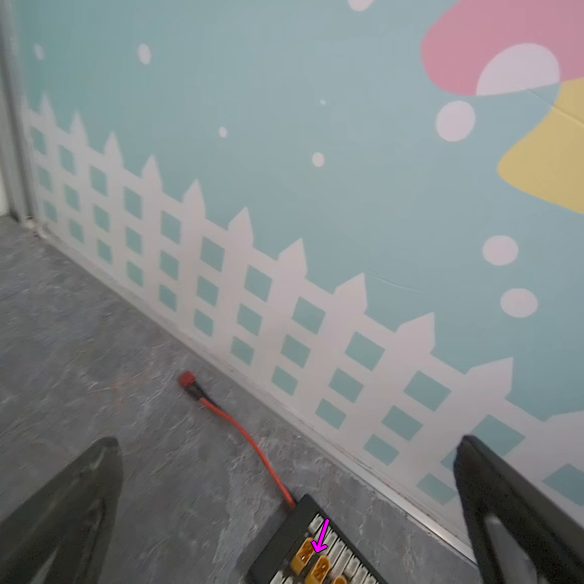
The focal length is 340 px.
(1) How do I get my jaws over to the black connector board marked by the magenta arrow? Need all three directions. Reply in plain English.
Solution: The black connector board marked by the magenta arrow is 1.4 cm right, 19.1 cm down and 7.5 cm forward.
